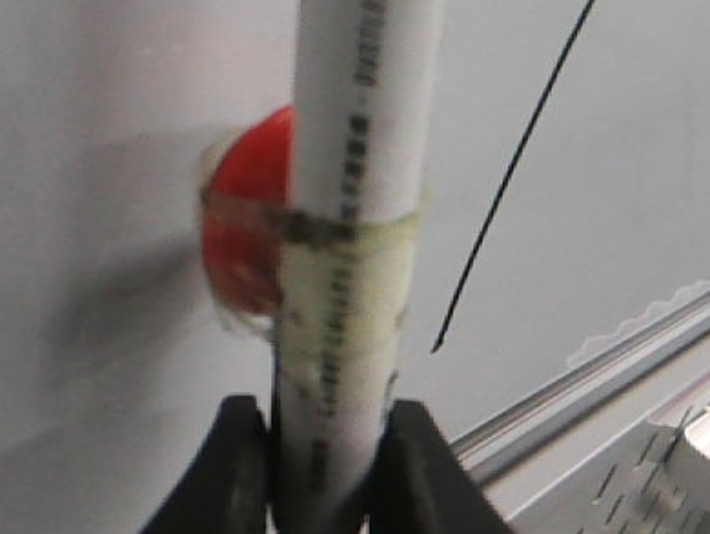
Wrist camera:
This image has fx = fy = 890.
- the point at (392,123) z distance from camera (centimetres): 8
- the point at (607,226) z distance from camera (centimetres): 24
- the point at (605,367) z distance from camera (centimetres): 30
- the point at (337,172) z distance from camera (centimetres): 8
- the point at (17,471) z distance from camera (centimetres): 13
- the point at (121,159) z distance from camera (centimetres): 11
